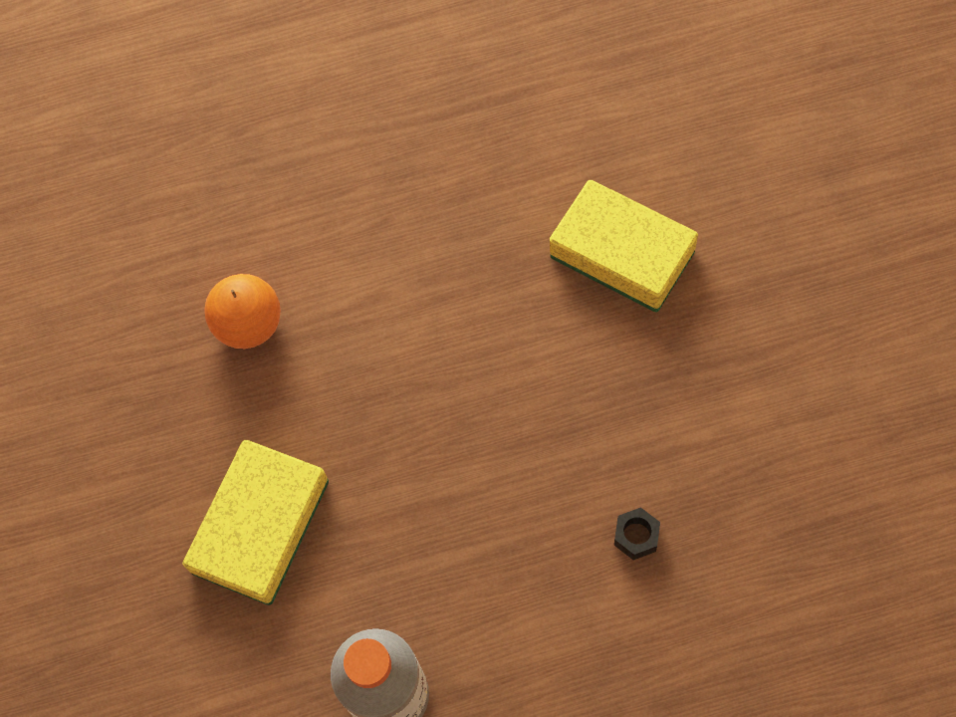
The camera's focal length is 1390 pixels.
<question>please estimate depth for the nut @ (636, 519)
(Unit: metres) Roughly is fine.</question>
<answer>The depth at the nut @ (636, 519) is 1.05 metres.</answer>
<question>Am I right that the surface at (447, 284) is closer to the camera than the bottle @ (378, 676), or not?</question>
<answer>no</answer>
<question>Find the depth of the sponge @ (256, 522). (Unit: metres) Roughly is fine.</question>
<answer>The range from the camera to the sponge @ (256, 522) is 1.05 metres.</answer>
<question>What's the as-the-crow-flies distance from the bottle @ (378, 676) to the sponge @ (256, 522)? (Unit: metres) Roughly is fine.</question>
<answer>The bottle @ (378, 676) and the sponge @ (256, 522) are 0.20 metres apart.</answer>
<question>what is distance of the surface at (249, 279) to the camera
(Unit: metres) Roughly is fine.</question>
<answer>Along the camera's viewing axis, the surface at (249, 279) is 1.10 metres out.</answer>
<question>Could you work out the distance between the nut @ (636, 519) and the surface at (447, 284)? (Unit: metres) Roughly is fine.</question>
<answer>From the nut @ (636, 519) to the surface at (447, 284) it is 0.25 metres.</answer>
<question>distance from the surface at (22, 411) to the surface at (249, 552)? (Unit: metres) Roughly is fine.</question>
<answer>The surface at (22, 411) and the surface at (249, 552) sit about 0.24 metres from each other.</answer>
<question>How far from the surface at (249, 279) is the surface at (330, 637)? (Unit: metres) Roughly is fine.</question>
<answer>A string stretched from the surface at (330, 637) to the surface at (249, 279) would measure 0.29 metres.</answer>
